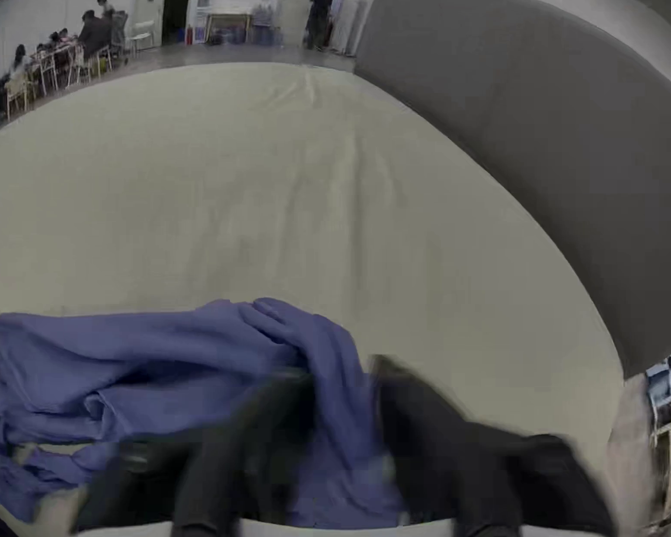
Estimate how far from the lens the point at column 394, row 248 is. Give it in m. Leave out the unit.

0.286

Am I right that the point at column 492, row 96 is closer to the camera than the point at column 265, row 37, or not? Yes or no?

Yes

Report the point-to-point distance between the point at column 276, row 170 and the point at column 385, row 306. Give it in m. Leave out the unit.

0.234

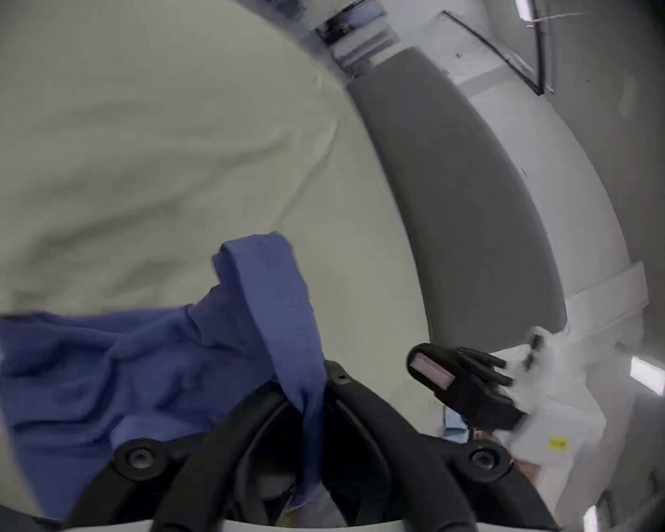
Estimate how far from the lens the point at column 336, row 79 is. Give it in m. Leave out the unit.

1.040

Am I right that the point at column 124, row 290 is closer to the camera than the point at column 164, row 190, or not? Yes or no?

Yes

Report the point-to-point distance between the point at column 281, row 159 and the point at column 336, row 79. Give it in m. Leave out the unit.

1.088

